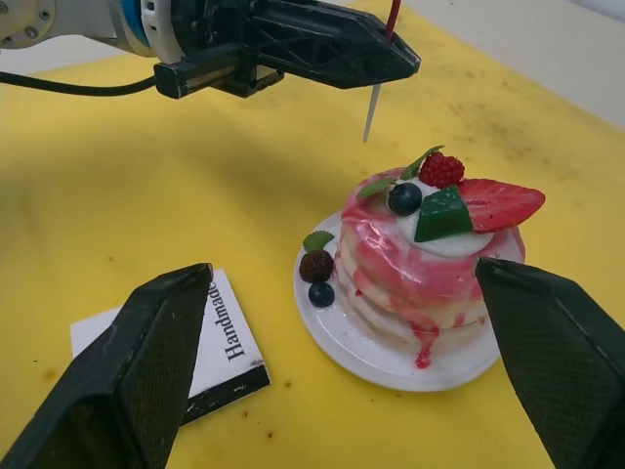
1. What distance is point 404,207 from the camera at? [cm] Digits only.
16.0
2. Please estimate how far point 437,210 lies from point 500,188. [cm] Digits only.
3.7
3. Does the gap between the lens and point 564,135 exceed 20 cm? Return a boolean.
True
4. Which is nearer in depth, point 583,392 or point 4,392?
point 583,392
5. Calculate the distance from point 4,392 to point 583,392. [cm] Digits only.
23.5
6. What is the true 3D distance from point 564,135 to point 465,306? [cm] Digits only.
25.6
7. From this vantage point, how far off is point 500,188? [cm] Digits only.
16.2
8. At what distance from the camera does point 465,306 appear? [cm] Digits only.
15.7
